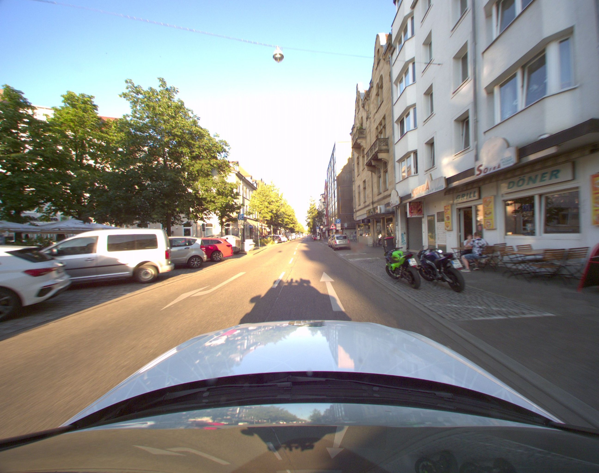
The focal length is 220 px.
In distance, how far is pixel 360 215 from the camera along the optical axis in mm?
29004

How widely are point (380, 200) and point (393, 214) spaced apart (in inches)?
126

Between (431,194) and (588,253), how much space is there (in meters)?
7.91

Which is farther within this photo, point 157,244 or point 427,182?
point 427,182

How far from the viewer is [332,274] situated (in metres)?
8.78

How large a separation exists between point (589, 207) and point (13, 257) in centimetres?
1257

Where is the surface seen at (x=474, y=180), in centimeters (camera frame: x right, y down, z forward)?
(687, -216, 901)

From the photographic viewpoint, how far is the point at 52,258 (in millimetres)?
5096

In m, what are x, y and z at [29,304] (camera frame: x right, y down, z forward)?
(-5.25, 1.31, 4.28)

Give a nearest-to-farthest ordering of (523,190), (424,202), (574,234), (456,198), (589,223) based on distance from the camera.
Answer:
(589,223) < (574,234) < (523,190) < (456,198) < (424,202)

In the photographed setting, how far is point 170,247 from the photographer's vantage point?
27.0ft

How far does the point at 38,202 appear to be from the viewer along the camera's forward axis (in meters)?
16.7

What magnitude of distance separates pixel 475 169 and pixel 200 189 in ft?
46.1

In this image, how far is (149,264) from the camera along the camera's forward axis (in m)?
7.69

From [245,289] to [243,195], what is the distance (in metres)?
41.6

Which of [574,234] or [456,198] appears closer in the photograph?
[574,234]

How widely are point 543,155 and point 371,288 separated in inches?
213

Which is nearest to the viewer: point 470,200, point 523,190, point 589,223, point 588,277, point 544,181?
point 588,277

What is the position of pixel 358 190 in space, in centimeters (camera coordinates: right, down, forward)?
(733, -591, 3020)

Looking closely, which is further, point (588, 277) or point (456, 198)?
point (456, 198)

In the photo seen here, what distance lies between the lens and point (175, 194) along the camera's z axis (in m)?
14.1

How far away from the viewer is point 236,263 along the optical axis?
43.7 ft

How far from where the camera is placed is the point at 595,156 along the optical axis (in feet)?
17.5
